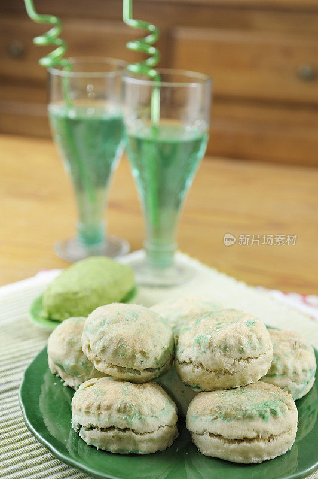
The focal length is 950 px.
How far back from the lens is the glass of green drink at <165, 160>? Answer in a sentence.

The depth of the glass of green drink at <165, 160> is 76.3 centimeters.

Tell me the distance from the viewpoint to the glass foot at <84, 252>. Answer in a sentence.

From the look of it, the glass foot at <84, 252> is 83.9 centimeters from the camera.

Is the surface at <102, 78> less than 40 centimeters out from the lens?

No.

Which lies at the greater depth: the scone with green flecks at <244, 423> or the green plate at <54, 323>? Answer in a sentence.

Of the scone with green flecks at <244, 423> and the green plate at <54, 323>, the more distant from the viewpoint is the green plate.

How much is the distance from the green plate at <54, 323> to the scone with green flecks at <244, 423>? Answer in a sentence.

Going straight from the green plate at <54, 323> to the scone with green flecks at <244, 423> covers 20.1 centimeters.

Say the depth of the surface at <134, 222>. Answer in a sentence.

In this image, the depth of the surface at <134, 222> is roughly 90.6 centimeters.

